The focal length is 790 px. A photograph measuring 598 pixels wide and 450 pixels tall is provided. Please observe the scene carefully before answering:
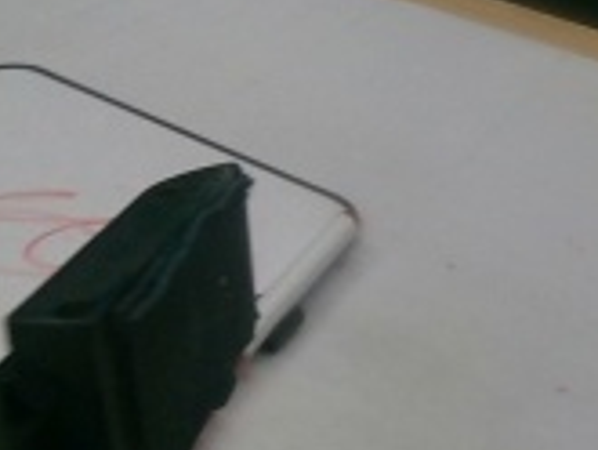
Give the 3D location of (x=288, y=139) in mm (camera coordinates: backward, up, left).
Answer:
(-369, 39, 4)

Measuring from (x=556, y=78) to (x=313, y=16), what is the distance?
0.152 meters

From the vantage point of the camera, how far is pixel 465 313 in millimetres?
279

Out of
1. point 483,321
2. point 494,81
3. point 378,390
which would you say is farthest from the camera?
point 494,81

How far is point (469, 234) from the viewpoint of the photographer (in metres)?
0.316

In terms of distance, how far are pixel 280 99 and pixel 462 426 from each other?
20.8 centimetres

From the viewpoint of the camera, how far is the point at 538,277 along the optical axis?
295mm

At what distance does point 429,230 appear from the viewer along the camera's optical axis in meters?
0.317

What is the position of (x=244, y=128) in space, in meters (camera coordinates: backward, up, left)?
(-0.375, 0.044, 0.023)

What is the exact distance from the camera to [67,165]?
34.0cm

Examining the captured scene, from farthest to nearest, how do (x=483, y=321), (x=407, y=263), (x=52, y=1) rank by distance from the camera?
1. (x=52, y=1)
2. (x=407, y=263)
3. (x=483, y=321)

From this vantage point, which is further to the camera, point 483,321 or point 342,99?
point 342,99

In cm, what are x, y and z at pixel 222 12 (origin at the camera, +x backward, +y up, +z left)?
(-47.7, 12.5, 4.3)

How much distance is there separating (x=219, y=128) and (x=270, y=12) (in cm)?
13.7

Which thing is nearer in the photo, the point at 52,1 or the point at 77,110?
the point at 77,110

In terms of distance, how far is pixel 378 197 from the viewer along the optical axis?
0.335 meters

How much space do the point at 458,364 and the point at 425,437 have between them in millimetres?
32

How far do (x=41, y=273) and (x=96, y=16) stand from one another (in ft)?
0.720

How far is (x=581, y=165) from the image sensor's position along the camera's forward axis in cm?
36.2

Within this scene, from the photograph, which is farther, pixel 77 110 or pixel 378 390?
pixel 77 110

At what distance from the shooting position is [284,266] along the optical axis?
0.963 ft

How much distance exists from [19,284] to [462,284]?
0.491 ft

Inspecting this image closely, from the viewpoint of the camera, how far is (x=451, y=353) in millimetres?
263
